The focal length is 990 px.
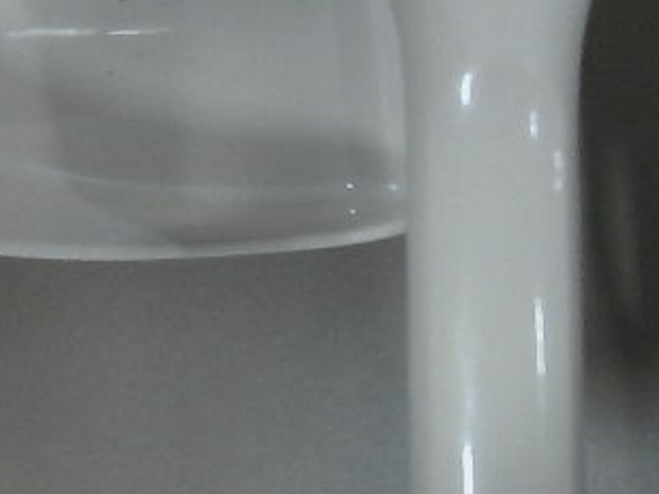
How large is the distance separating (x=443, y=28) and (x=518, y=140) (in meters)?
0.017

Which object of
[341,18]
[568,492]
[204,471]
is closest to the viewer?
[568,492]

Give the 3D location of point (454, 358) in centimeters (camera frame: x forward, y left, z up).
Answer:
(12.5, -1.6, -1.4)

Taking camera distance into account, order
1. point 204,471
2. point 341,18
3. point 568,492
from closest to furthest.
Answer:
1. point 568,492
2. point 341,18
3. point 204,471

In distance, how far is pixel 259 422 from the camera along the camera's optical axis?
0.829 feet

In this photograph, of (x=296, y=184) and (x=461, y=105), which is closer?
(x=461, y=105)

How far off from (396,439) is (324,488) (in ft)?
0.078

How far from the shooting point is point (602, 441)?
0.746ft

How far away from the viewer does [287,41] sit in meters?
0.230

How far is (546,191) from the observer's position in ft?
0.406

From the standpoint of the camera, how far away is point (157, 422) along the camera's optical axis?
26.1 centimetres

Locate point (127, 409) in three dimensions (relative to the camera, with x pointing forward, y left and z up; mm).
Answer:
(263, 52, -42)

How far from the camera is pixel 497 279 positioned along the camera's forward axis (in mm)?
124

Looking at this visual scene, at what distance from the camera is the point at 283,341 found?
0.811 feet

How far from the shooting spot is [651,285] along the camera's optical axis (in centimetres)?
21.8

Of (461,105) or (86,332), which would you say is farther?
(86,332)

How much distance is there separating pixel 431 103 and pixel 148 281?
143 millimetres

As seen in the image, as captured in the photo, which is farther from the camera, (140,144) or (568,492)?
(140,144)

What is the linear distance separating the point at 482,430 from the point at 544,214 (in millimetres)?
28

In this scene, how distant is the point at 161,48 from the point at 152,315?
0.219 feet

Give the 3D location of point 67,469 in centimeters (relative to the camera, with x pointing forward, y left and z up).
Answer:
(27.2, 6.9, -5.9)

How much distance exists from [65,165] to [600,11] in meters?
0.133

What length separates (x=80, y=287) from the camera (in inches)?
10.30
